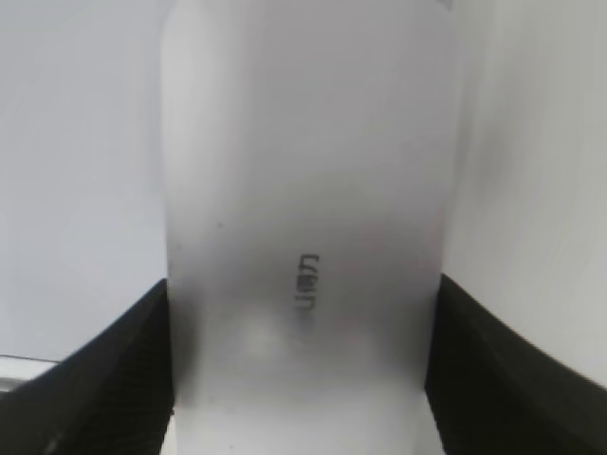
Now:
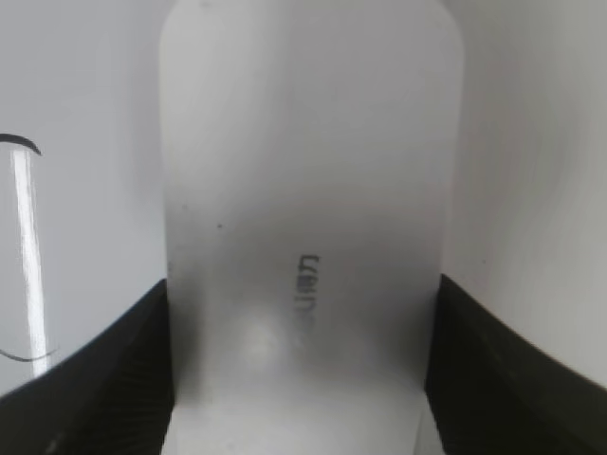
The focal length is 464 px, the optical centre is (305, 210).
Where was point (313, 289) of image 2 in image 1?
moved
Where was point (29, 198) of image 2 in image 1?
out of view
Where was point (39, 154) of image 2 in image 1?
out of view
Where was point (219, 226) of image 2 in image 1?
moved
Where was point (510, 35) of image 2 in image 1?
out of view
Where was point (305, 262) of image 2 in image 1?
moved
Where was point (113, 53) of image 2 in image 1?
out of view
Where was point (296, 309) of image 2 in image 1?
moved
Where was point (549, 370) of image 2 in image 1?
on the gripper
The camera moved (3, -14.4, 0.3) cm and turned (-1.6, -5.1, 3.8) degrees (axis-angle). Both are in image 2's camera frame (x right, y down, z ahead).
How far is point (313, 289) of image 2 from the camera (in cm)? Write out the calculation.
In image 1: it moved, so can't triangulate
Depth by eye ≈ 10.8 cm
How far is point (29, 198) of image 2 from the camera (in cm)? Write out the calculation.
In image 1: out of view, so can't triangulate
Depth by eye ≈ 17.4 cm
